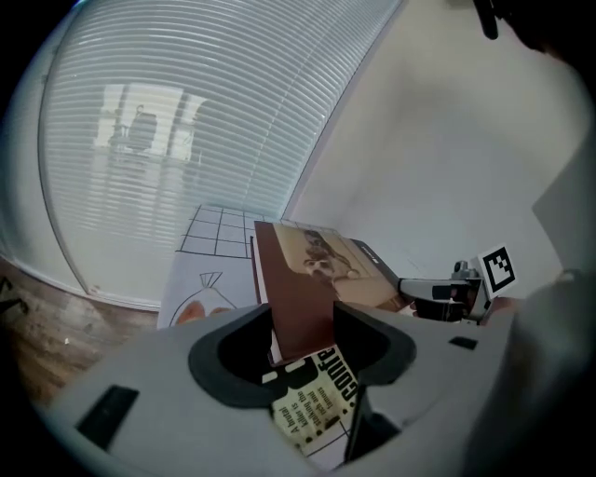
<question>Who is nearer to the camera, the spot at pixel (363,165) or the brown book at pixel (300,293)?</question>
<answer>The brown book at pixel (300,293).</answer>
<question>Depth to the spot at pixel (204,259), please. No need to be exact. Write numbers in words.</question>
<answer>Twenty-four centimetres.</answer>
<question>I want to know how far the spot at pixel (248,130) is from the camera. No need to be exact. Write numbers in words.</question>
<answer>Thirty-three centimetres.</answer>
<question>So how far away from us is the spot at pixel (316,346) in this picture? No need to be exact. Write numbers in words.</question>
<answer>Eight centimetres.</answer>
